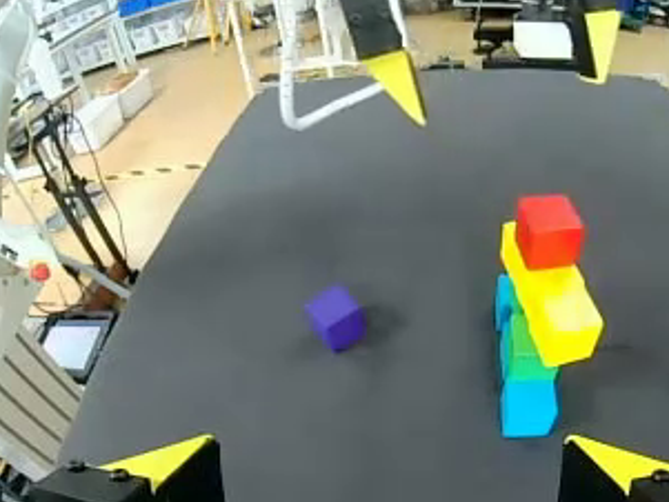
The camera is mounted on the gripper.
range to the purple cube at (338,316) - 33.0 cm
camera depth of the spot at (452,1) - 356.9 cm
the spot at (207,194) camera depth - 54.2 cm
the spot at (350,203) distance from viewpoint - 47.6 cm
